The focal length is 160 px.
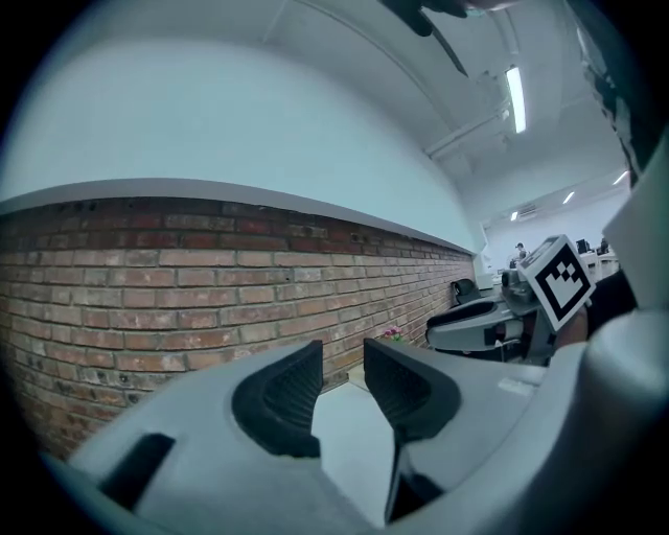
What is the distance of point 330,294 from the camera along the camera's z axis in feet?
1.988

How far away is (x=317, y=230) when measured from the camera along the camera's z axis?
632 millimetres

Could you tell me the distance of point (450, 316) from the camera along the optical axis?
189mm

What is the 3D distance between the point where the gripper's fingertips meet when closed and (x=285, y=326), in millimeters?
436

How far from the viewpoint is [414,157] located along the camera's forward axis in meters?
1.297

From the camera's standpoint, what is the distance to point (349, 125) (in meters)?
0.724

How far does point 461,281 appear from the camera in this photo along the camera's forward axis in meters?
1.410

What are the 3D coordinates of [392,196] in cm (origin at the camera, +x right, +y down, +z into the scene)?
(28.5, -36.5, 78.6)

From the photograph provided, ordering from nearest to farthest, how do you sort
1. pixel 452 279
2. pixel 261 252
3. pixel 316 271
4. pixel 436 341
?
pixel 436 341 < pixel 261 252 < pixel 316 271 < pixel 452 279

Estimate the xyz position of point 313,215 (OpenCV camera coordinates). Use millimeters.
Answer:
(-109, -204, 633)

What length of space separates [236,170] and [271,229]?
0.728 ft

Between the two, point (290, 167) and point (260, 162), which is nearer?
point (260, 162)

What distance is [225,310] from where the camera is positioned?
0.385m

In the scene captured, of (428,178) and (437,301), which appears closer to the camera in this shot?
(437,301)

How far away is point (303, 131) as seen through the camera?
20.16 inches

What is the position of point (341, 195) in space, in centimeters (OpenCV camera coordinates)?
(0.7, -25.4, 55.2)

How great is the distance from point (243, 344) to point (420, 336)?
100.1 centimetres

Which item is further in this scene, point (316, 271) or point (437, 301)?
point (437, 301)

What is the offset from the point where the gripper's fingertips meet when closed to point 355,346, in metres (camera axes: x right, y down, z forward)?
(0.061, 0.290, 0.506)

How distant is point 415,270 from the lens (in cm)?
103.9

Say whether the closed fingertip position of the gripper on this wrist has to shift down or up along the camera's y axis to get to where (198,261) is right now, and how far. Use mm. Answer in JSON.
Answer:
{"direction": "up", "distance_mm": 62}

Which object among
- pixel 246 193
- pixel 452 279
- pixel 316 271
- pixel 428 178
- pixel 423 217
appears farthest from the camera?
pixel 452 279

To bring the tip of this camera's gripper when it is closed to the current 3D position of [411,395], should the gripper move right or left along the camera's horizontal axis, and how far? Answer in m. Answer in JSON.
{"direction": "right", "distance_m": 0.031}

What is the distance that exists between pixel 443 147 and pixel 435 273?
1838 millimetres

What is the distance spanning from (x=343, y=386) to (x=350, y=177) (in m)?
0.843

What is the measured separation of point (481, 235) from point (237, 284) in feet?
12.611

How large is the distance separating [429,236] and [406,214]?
35.5cm
